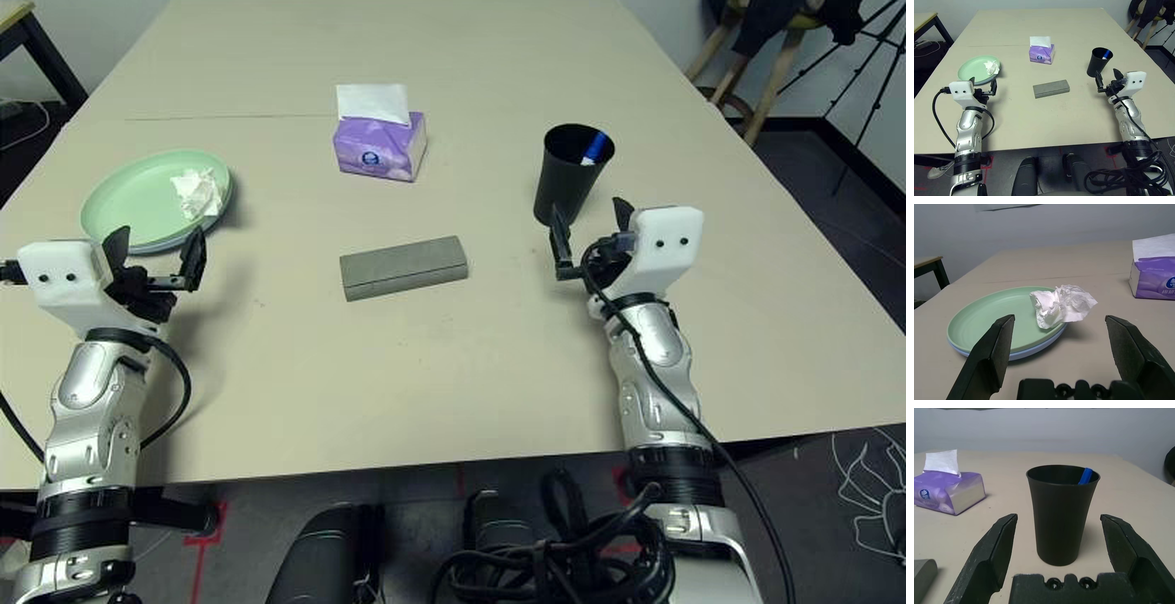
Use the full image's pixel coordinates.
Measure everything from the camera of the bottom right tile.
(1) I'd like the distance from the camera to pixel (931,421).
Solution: 126.6 centimeters.
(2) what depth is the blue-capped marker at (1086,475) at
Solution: 19.4 centimeters.
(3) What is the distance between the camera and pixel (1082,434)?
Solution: 122.4 centimeters.
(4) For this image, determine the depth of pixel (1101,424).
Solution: 117.6 centimeters.
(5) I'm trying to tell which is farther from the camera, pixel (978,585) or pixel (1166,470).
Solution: Pixel (1166,470).
